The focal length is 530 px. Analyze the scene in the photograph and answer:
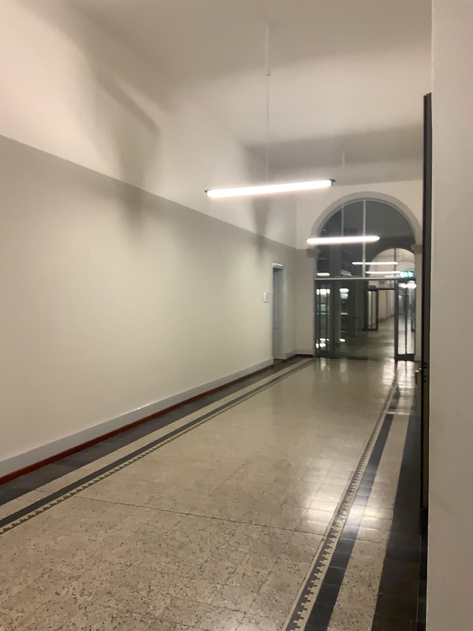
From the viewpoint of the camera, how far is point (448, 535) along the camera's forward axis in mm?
1297

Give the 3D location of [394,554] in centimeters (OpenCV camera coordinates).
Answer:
(96, 148, 317)

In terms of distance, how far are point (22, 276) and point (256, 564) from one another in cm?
321

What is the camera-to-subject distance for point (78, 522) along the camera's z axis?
364 centimetres

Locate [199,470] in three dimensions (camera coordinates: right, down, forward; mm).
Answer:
(-324, 1460, 4734)

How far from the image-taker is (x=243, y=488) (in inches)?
170

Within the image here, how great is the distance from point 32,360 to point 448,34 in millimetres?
4447

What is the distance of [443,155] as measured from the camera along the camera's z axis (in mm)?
1271

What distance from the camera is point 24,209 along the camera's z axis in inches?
191

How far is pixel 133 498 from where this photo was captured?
13.4 feet

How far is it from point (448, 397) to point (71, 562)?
267 cm

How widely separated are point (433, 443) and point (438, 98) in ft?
2.83

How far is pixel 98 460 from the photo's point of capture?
4.98m

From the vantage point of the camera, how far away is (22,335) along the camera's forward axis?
4.77m

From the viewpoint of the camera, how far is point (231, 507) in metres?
3.90

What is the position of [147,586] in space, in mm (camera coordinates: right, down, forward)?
(-474, 1502, 2842)

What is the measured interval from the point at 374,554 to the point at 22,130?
4.59 m

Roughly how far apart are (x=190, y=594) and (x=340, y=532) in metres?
1.18
